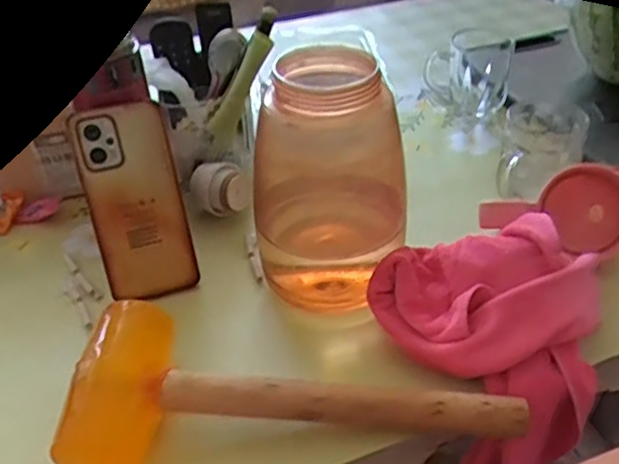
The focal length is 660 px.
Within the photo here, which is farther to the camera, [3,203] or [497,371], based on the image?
[3,203]

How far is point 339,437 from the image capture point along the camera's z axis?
0.448 metres

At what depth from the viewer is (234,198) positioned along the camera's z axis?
658mm

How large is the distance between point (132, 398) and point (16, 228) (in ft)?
1.031

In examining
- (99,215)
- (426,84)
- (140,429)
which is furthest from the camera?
(426,84)

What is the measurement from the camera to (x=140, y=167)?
22.09 inches

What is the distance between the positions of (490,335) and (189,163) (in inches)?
14.81

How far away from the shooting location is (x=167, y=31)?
0.711 meters

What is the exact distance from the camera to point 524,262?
0.494 meters

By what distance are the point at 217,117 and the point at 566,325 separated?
38.5cm

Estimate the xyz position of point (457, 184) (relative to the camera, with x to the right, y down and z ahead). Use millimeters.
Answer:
(171, -56, 760)

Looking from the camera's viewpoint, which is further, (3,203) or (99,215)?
(3,203)

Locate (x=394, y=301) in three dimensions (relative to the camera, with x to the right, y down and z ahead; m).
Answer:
(0.066, 0.054, 0.515)

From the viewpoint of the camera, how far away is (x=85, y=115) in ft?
1.787

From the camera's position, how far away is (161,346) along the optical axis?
1.540 feet

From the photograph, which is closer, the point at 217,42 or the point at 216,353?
the point at 216,353

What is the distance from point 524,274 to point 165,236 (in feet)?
0.984

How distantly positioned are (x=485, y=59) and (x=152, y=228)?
1.631ft

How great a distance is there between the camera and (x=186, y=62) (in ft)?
2.369

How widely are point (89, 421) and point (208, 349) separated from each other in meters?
0.170

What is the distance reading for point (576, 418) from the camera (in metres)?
0.489

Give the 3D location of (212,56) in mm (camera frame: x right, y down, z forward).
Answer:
(-100, -182, 690)

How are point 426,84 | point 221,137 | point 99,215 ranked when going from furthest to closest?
point 426,84 → point 221,137 → point 99,215
